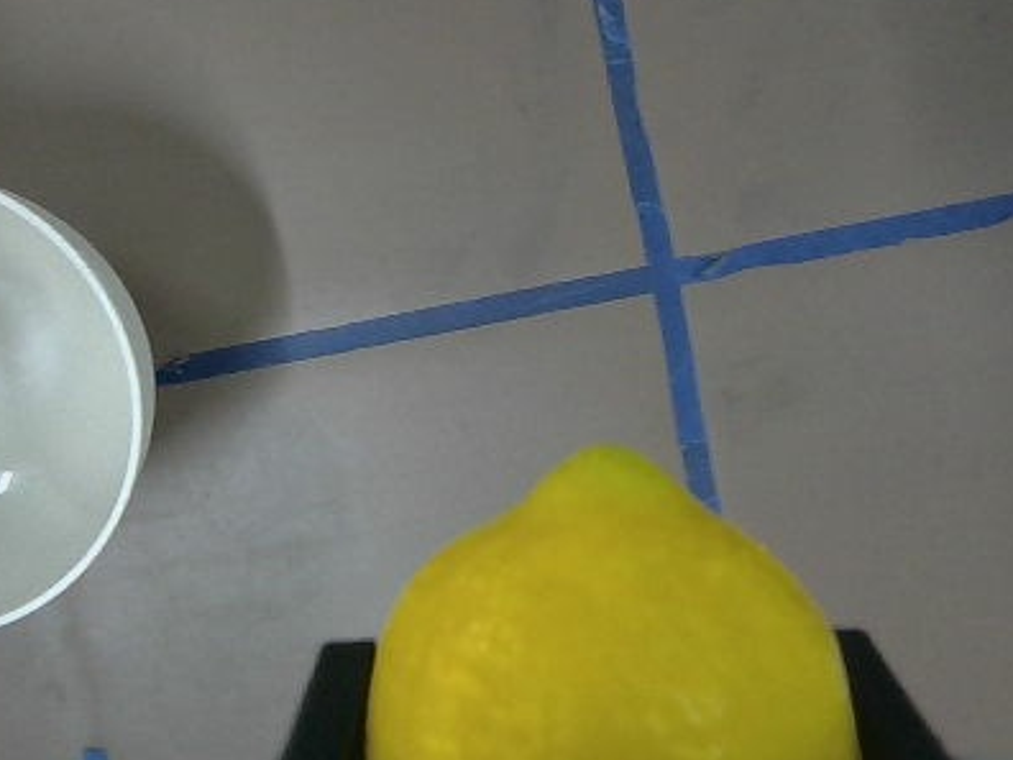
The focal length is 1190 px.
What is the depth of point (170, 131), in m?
0.424
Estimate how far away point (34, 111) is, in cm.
42.5
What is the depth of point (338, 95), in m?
0.420
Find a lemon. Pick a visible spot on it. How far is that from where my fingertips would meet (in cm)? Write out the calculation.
Where the fingertips would meet: pixel (588, 697), depth ≈ 16.0 cm
Lemon: pixel (612, 689), depth ≈ 13.5 cm
Ahead = object depth − fingertip depth = 13.5 − 16.0 = -2.5 cm
Right of the fingertips ≈ 0.1 cm
Down from the fingertips ≈ -1.0 cm
Straight-line distance = √(ahead² + right² + down²) = √((-2.5)² + 0.1² + (-1.0)²) = 2.7 cm
